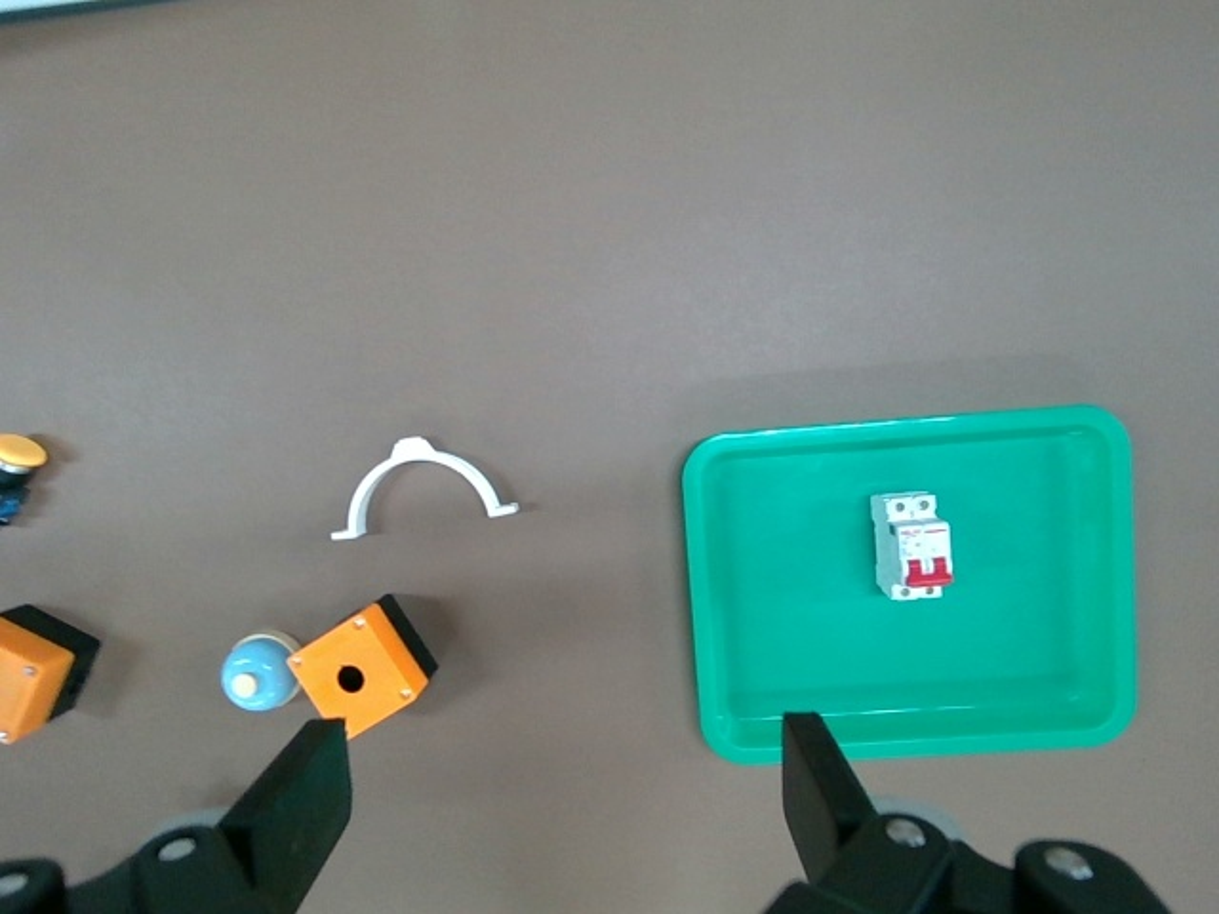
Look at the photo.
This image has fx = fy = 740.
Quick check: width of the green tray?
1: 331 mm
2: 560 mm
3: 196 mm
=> 1: 331 mm
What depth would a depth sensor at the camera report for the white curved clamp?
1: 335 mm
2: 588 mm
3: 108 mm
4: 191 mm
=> 2: 588 mm
